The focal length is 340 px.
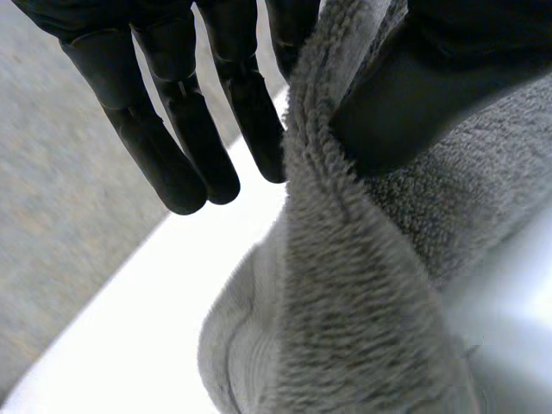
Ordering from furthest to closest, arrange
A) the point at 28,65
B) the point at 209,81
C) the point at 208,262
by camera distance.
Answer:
the point at 209,81 > the point at 28,65 > the point at 208,262

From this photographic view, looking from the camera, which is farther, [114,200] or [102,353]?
[114,200]

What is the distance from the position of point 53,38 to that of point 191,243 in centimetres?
37.2

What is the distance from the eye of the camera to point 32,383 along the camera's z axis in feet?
1.67

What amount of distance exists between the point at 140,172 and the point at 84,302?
0.792ft

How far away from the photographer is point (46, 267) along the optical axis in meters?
0.54

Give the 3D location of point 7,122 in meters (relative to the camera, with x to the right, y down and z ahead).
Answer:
(-0.394, -0.127, 0.490)

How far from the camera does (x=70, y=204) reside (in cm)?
54.5

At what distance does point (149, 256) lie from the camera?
21.50 inches

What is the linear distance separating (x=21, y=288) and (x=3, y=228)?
9.9 cm

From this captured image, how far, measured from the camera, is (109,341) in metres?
0.45

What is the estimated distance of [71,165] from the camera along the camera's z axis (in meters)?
0.54

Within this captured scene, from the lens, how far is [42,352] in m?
0.56

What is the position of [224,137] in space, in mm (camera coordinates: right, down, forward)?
(-100, -140, 653)

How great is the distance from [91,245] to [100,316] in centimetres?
12.6

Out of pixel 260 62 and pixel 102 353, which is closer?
pixel 102 353

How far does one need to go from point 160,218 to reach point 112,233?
3.30 inches

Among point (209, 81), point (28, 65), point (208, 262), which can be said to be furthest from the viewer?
point (209, 81)

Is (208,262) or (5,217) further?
(5,217)

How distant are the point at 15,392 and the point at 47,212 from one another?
284 mm

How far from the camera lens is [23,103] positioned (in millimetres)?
495

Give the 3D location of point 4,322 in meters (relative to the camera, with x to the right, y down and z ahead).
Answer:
(-0.427, 0.176, 0.527)

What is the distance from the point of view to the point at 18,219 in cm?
51.5
